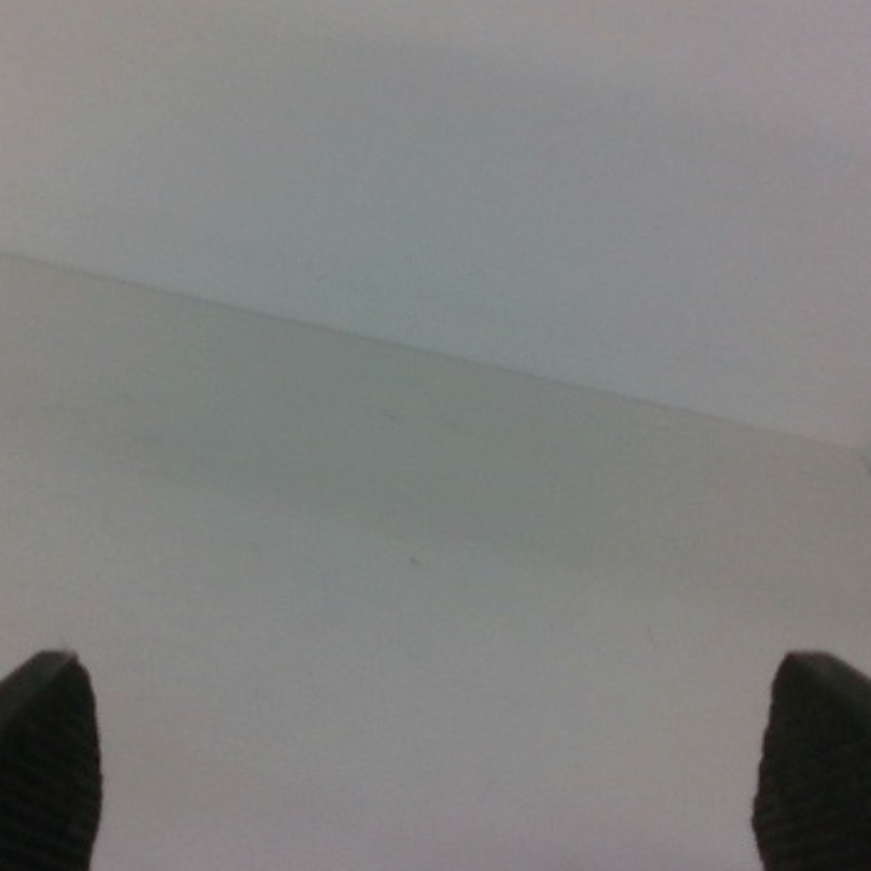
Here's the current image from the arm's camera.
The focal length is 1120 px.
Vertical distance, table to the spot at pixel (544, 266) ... 6.2 cm
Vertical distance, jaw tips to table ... 18.4 cm
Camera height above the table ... 26.5 cm
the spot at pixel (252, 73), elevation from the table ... 13.2 cm
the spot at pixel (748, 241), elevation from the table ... 10.1 cm
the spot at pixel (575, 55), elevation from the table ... 17.7 cm
